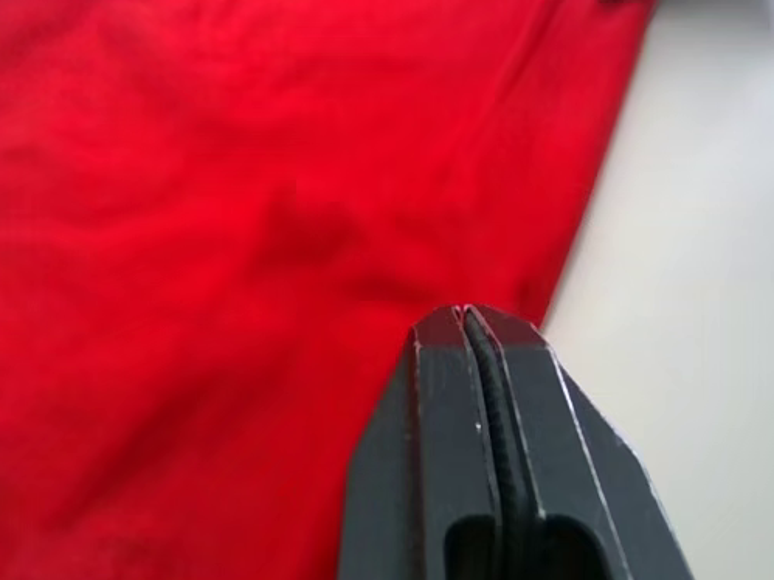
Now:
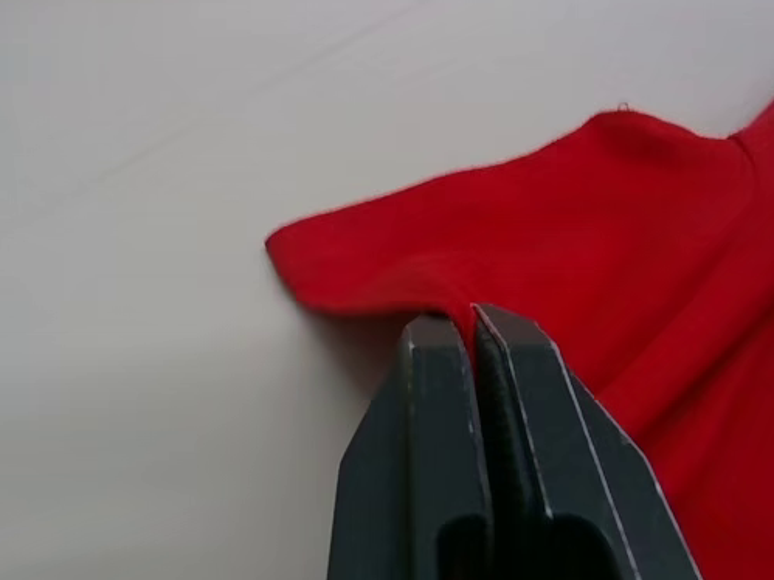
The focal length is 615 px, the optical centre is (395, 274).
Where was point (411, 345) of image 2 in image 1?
on the gripper
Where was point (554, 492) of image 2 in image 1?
on the gripper
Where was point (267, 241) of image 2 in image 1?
out of view
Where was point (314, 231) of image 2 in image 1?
out of view
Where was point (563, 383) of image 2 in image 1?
on the gripper
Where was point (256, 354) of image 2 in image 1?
out of view
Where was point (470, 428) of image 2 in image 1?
on the gripper
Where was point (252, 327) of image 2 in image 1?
out of view
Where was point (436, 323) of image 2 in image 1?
on the gripper
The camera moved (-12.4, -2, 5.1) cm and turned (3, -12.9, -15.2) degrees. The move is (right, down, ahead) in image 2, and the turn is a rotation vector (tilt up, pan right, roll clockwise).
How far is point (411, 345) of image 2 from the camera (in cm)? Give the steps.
In image 1: it moves with the camera, so can't triangulate
Depth ≈ 7.3 cm
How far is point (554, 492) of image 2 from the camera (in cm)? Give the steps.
In image 1: it moves with the camera, so can't triangulate
Depth ≈ 5.7 cm
